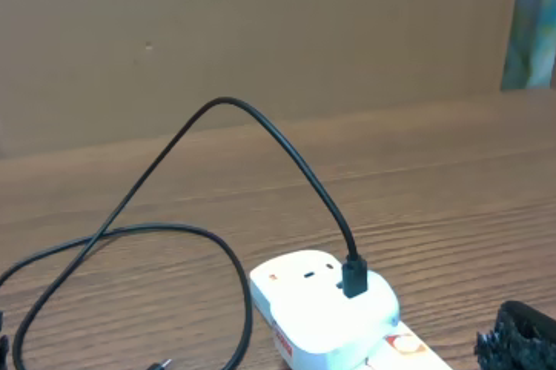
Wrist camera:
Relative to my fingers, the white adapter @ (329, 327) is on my right.
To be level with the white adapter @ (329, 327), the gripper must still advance 12.9 cm.
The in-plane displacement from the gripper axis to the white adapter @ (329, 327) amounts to 4.0 cm to the right and 12.9 cm down.
